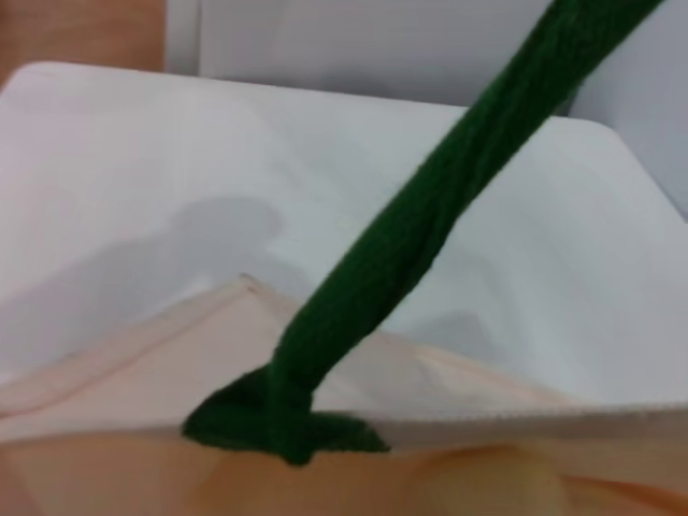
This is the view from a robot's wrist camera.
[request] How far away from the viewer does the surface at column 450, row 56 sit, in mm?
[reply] around 608mm
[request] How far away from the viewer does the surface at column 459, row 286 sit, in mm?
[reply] around 408mm
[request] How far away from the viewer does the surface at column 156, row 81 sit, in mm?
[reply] around 529mm
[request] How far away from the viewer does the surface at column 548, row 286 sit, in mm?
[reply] around 424mm
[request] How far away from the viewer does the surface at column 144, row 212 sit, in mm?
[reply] around 401mm
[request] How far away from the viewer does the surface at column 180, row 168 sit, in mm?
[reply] around 443mm
